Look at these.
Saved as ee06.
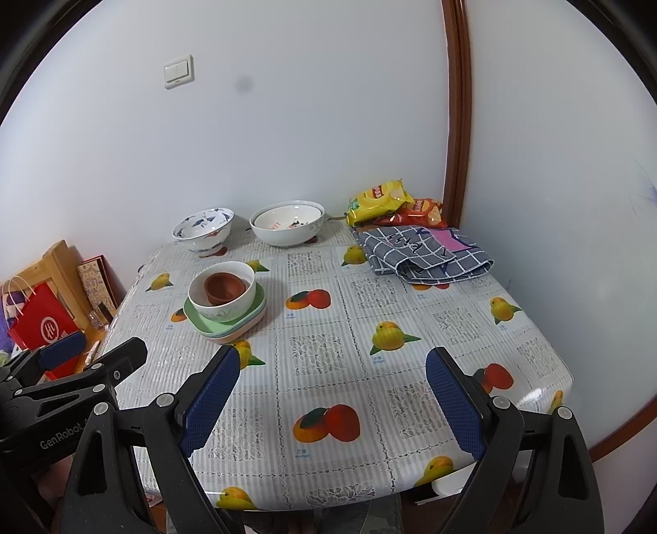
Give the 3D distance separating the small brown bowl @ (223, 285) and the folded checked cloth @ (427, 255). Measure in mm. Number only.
417
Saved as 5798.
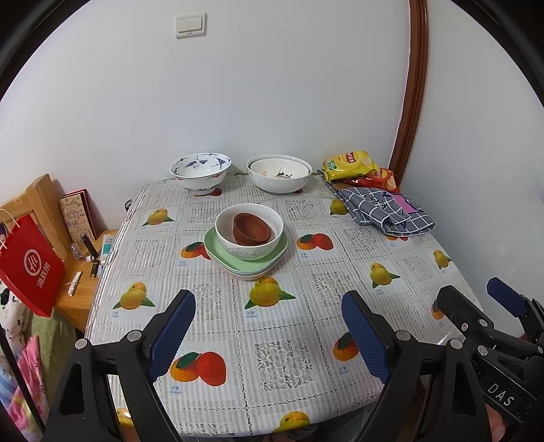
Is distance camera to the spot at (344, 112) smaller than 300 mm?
No.
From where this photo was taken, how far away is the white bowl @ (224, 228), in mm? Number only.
374
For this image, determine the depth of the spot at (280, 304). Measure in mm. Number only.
336
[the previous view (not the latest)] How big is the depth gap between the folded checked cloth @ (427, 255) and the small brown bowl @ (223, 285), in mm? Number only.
111
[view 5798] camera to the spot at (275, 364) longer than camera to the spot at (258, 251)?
No.
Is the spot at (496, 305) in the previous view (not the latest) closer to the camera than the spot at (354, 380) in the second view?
No.
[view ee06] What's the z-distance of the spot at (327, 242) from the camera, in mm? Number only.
638
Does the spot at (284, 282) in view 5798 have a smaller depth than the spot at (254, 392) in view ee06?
No.
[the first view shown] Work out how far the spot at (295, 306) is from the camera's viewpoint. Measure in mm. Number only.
456
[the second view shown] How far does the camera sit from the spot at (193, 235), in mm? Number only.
447
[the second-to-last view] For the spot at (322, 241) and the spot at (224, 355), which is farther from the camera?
spot at (322, 241)
